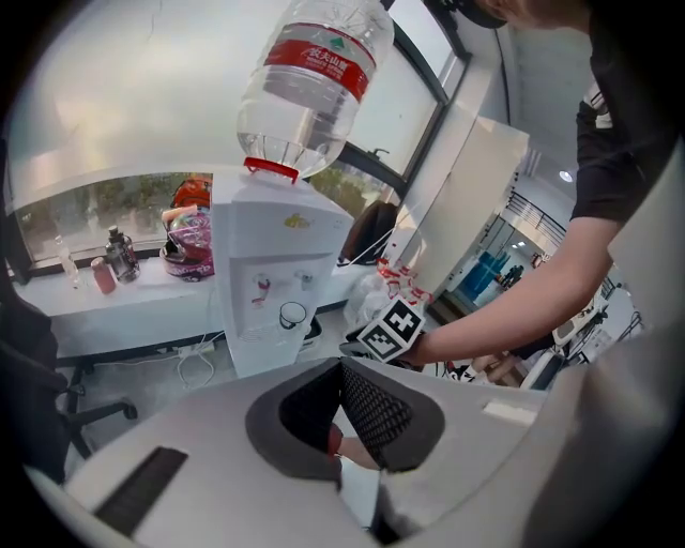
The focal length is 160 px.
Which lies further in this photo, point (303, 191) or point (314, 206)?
point (303, 191)

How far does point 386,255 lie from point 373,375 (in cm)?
131.4

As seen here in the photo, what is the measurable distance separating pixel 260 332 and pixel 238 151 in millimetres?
794

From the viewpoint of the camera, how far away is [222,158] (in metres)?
0.543

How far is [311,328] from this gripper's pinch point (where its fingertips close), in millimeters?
897

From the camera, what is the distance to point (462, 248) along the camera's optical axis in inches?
39.26

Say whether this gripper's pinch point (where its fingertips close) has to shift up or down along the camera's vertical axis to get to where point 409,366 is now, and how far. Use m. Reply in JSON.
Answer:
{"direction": "down", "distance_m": 0.117}

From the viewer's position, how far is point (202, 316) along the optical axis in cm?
58.9

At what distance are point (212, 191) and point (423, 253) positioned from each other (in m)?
1.359

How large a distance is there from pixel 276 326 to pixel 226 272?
0.307 meters

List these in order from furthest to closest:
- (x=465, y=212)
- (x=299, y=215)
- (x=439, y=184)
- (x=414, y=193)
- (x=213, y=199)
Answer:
(x=414, y=193) > (x=439, y=184) > (x=465, y=212) > (x=299, y=215) > (x=213, y=199)

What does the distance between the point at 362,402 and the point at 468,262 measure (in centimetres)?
215.0

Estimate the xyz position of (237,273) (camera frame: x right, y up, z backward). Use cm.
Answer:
(-20.9, 0.4, -29.2)

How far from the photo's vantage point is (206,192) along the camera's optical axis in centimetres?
49.9

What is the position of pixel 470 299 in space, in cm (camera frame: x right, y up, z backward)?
(203.5, -37.5, -213.2)

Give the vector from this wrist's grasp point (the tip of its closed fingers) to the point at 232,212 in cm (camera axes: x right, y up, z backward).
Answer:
(-17.4, 15.0, -10.2)

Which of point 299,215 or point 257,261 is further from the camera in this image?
point 257,261

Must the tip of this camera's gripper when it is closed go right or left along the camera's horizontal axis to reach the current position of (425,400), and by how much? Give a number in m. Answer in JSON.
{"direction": "right", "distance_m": 0.026}

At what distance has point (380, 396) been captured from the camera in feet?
0.204

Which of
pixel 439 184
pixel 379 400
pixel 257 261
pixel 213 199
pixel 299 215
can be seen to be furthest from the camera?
pixel 439 184

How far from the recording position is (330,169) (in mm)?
892

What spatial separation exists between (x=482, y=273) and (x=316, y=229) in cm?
319.9

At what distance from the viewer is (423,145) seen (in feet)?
3.332

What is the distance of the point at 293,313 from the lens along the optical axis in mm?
517

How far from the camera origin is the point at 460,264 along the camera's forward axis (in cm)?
114.1

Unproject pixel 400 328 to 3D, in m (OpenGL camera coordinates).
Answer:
(0.089, -0.078, -0.225)

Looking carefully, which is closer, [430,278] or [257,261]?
[257,261]
